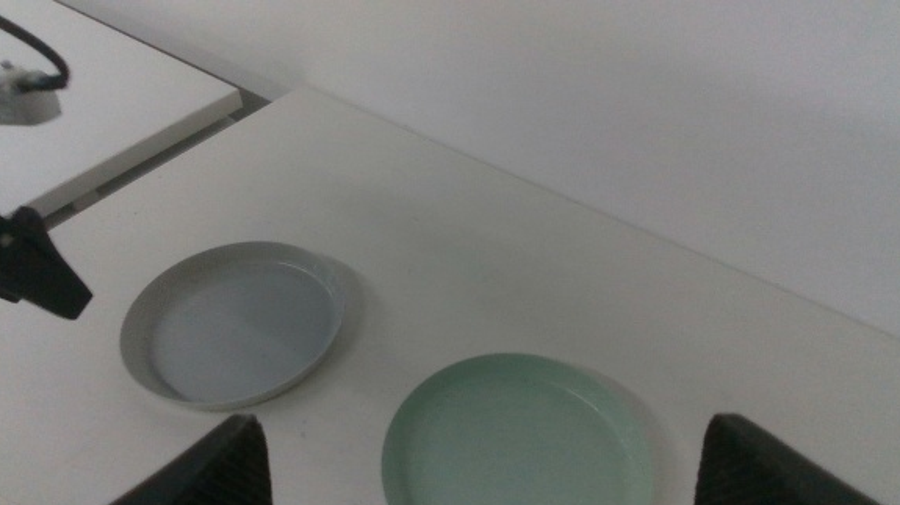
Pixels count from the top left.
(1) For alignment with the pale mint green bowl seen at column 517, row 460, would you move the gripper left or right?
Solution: right
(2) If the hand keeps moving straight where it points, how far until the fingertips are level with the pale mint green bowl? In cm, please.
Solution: roughly 33.9 cm
